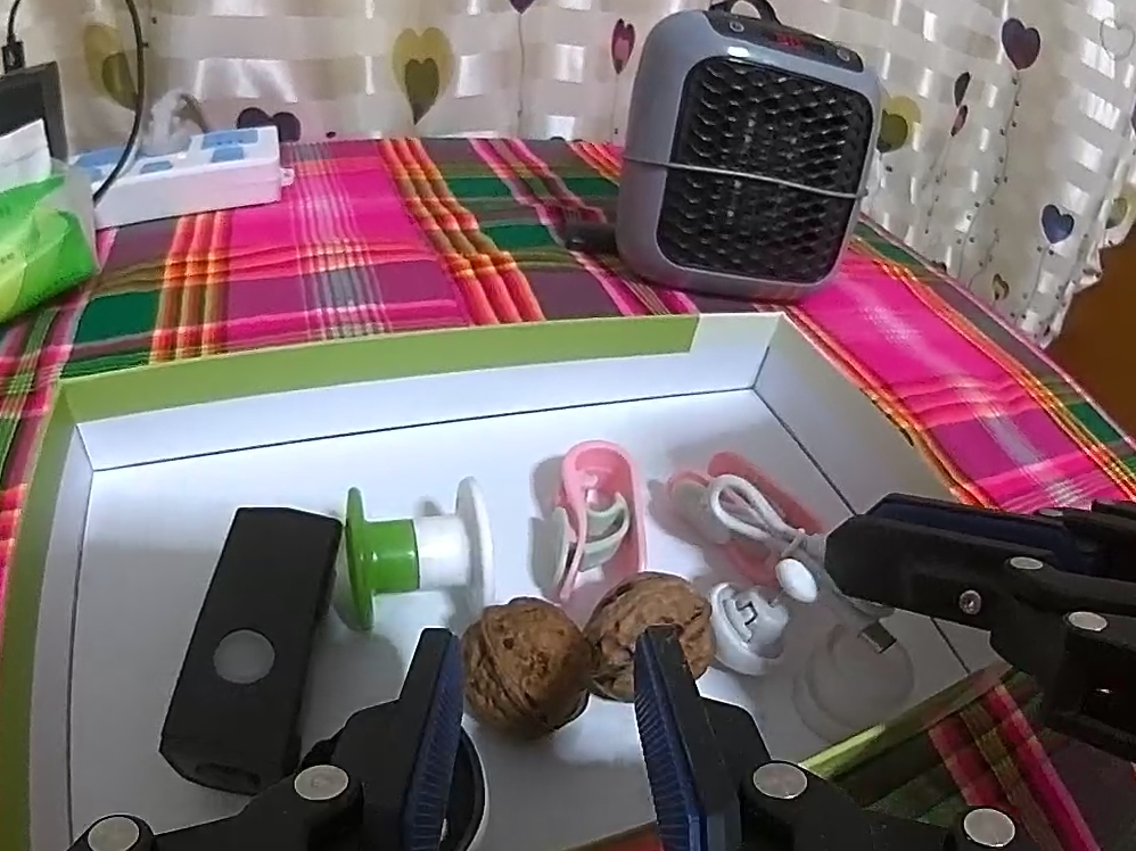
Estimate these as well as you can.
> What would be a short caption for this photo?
Gripper reaching toward two walnuts
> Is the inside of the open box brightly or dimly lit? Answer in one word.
Brightly
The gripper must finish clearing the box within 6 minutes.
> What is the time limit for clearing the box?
6 minutes
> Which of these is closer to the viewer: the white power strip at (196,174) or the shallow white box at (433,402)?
Of the white power strip at (196,174) and the shallow white box at (433,402), the lower depth value goes to the shallow white box.
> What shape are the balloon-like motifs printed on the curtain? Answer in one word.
Heart
